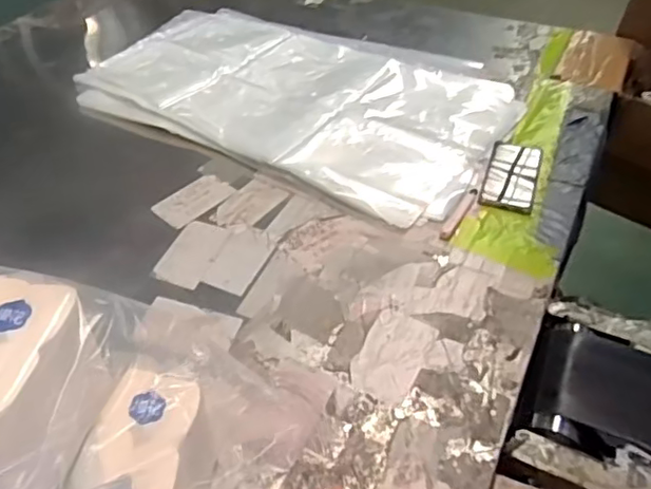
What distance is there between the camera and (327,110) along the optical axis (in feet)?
3.632

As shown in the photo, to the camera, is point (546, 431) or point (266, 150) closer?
point (546, 431)

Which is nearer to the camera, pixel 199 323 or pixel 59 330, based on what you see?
pixel 59 330

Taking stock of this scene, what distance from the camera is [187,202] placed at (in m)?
0.963

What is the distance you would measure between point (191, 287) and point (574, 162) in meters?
0.654

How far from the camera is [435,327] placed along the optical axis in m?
0.803

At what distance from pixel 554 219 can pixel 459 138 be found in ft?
0.780

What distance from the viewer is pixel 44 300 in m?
0.493

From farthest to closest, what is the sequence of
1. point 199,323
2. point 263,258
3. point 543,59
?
point 543,59 → point 263,258 → point 199,323

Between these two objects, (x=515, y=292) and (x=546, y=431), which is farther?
(x=515, y=292)

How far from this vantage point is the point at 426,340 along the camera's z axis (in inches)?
31.00

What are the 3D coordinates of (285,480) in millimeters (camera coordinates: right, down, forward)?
(-45, 242, 662)

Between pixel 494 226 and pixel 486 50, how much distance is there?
56.9 centimetres

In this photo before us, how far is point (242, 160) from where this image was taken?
1.018 metres

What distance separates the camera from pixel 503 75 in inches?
48.24

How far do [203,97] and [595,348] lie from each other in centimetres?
76.7

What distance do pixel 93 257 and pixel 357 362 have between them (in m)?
0.405

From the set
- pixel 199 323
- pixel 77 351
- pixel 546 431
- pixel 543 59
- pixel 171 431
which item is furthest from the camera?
pixel 543 59

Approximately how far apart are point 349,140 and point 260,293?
0.353 meters

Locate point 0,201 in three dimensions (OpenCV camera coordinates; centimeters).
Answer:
(-54.5, -7.1, 96.6)

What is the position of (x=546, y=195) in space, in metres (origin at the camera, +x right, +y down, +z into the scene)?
(0.330, -0.077, 0.978)

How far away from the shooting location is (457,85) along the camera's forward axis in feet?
3.905

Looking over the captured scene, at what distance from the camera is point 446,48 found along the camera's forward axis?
1354 millimetres
